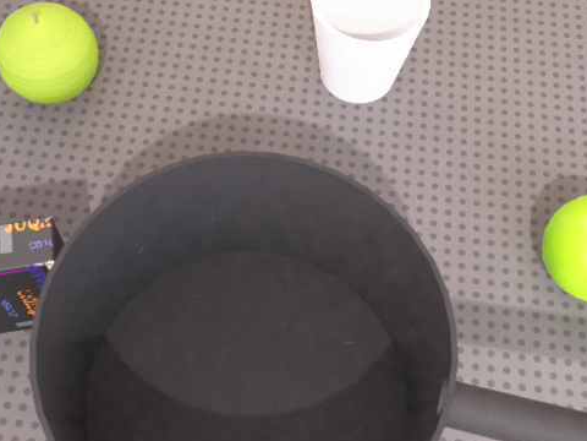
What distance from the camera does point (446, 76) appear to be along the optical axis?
23.87 inches

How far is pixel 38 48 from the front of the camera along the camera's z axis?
531 mm

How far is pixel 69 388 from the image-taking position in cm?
44.4

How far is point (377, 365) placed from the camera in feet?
1.647

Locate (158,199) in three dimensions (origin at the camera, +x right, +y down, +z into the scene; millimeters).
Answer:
(-72, -11, 447)

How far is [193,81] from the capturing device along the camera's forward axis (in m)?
0.595

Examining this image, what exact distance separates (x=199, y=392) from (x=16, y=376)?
11.0cm

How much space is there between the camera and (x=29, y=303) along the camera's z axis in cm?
47.3

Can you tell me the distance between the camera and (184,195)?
45.7cm

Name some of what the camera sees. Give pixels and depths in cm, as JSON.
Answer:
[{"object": "pot", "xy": [281, 368], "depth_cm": 49.9}, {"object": "cup", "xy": [366, 14], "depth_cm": 59.0}]

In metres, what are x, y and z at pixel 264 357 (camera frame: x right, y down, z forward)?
(-0.017, 0.082, 0.501)

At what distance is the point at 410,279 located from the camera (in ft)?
1.454
